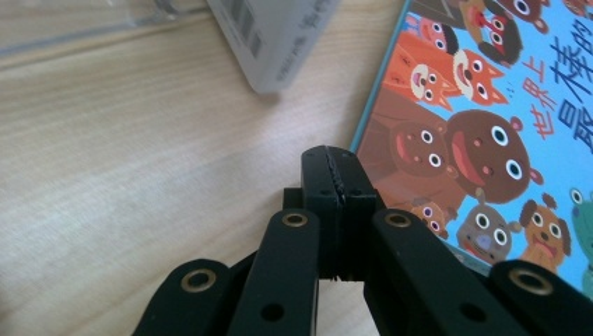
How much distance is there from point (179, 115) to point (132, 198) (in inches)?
1.33

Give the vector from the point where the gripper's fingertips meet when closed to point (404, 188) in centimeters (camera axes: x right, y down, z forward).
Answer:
(3.3, 0.6, 0.9)

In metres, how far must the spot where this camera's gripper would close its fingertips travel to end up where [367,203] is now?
0.035

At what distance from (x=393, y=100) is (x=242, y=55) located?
75 mm

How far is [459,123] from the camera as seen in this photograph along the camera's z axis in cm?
15.3

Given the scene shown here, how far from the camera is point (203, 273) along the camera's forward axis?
60 millimetres

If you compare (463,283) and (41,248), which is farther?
(41,248)

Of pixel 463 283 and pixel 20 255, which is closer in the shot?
pixel 463 283

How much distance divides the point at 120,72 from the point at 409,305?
11.7 cm

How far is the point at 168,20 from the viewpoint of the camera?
0.398 ft

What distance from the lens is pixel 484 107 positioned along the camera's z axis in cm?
16.2

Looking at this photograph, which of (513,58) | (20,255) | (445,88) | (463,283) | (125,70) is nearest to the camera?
(463,283)

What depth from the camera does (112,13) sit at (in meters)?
0.115

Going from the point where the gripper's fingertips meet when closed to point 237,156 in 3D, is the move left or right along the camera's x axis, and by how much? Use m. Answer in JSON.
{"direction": "left", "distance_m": 0.032}

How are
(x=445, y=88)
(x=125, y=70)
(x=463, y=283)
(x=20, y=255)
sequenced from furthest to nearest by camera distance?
(x=445, y=88)
(x=125, y=70)
(x=20, y=255)
(x=463, y=283)

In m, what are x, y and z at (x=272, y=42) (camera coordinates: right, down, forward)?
(-0.008, -0.039, 0.095)

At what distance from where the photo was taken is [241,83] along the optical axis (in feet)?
0.407

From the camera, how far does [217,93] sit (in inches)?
4.70

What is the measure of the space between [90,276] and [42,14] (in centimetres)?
9.2

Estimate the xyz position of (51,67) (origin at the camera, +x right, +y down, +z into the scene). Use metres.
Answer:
(-0.083, -0.034, 0.102)

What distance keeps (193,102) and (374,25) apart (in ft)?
0.346

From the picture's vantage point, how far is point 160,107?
11.0cm

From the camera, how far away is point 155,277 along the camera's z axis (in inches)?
3.70

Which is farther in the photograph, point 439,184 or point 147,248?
point 439,184

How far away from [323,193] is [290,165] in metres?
0.042

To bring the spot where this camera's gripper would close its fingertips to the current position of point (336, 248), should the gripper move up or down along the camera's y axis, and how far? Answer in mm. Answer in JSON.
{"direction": "down", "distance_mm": 19}

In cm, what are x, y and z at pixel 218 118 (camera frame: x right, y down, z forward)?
(-3.0, -1.9, 11.6)
